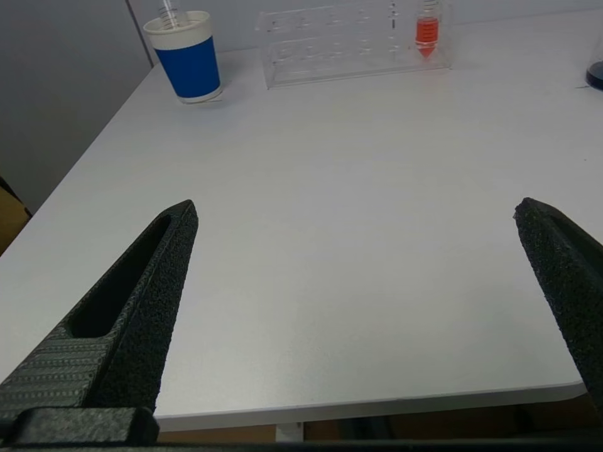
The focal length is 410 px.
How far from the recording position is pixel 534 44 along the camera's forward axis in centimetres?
52.3

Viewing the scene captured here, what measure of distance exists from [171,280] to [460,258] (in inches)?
8.54

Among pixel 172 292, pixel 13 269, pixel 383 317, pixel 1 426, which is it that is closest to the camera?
pixel 1 426

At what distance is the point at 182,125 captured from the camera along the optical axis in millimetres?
488

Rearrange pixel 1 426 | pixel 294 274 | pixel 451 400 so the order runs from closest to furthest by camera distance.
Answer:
pixel 1 426
pixel 451 400
pixel 294 274

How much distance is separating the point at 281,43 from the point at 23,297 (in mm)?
430

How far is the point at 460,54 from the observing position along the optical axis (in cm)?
53.2

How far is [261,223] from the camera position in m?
0.33

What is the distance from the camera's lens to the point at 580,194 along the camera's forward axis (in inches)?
11.61

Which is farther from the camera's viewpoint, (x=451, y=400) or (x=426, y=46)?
(x=426, y=46)

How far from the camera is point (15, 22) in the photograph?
70.7 centimetres

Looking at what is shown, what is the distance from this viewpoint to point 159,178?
403 mm

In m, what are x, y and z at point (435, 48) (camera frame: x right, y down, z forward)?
(0.171, -0.227, 0.502)

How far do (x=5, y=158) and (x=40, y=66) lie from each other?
27.8 cm

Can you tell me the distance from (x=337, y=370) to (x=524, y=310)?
11.6cm

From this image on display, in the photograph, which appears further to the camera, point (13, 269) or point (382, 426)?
point (13, 269)

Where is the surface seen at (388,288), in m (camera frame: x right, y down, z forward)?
(0.057, 0.040, 0.260)

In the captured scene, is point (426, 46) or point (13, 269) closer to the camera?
point (13, 269)

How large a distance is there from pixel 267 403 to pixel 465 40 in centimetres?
56.4

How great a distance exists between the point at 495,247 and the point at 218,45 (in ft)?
1.91

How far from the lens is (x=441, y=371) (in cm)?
21.2

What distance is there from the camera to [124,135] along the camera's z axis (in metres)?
0.49

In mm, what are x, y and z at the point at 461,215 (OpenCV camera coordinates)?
(122, -8, 299)
